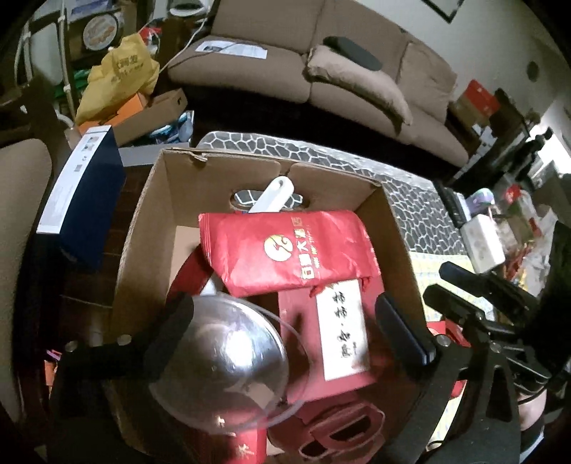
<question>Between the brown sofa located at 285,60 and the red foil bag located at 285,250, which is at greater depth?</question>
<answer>the brown sofa</answer>
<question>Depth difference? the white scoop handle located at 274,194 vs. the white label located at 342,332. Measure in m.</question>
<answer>approx. 0.033 m</answer>
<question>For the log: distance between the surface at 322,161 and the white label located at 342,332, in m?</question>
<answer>approx. 0.371 m</answer>
